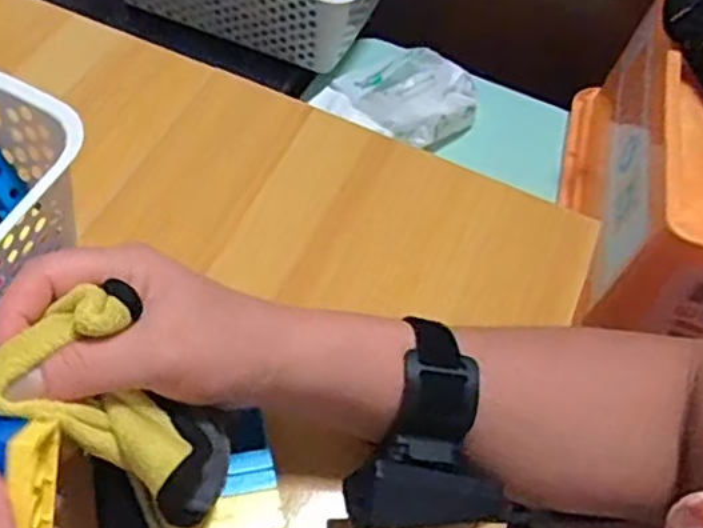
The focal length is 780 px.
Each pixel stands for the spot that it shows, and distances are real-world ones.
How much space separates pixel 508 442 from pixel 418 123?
480mm

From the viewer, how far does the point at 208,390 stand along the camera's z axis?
1.073 ft

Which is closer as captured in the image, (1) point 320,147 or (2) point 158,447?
(2) point 158,447

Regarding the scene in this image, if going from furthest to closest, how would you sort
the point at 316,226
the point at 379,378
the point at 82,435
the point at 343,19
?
the point at 343,19, the point at 316,226, the point at 379,378, the point at 82,435

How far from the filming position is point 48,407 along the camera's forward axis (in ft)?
0.971

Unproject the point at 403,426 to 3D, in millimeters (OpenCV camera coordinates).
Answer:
(24, 76, 375)

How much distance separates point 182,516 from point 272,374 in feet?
0.232

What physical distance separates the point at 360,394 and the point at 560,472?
0.112 meters

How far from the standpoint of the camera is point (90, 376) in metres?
0.301

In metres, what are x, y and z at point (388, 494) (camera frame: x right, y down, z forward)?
(0.016, 0.104, 0.362)

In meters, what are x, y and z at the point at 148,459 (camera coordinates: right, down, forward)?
(-0.081, 0.078, 0.305)

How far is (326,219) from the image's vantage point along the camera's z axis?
1.739 ft

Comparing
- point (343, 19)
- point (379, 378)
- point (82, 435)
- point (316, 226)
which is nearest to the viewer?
point (82, 435)

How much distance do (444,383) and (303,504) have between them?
0.366 feet

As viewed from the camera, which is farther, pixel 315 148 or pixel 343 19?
pixel 343 19

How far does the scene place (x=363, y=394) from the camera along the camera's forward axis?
0.365 m

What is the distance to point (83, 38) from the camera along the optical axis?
0.570 m

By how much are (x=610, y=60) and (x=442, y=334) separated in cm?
78.6

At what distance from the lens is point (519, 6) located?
39.41 inches

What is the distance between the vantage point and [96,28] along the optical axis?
574 millimetres

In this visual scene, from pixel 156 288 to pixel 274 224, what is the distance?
20.6 centimetres

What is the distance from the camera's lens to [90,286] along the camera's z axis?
0.309 metres

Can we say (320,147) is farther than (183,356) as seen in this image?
Yes
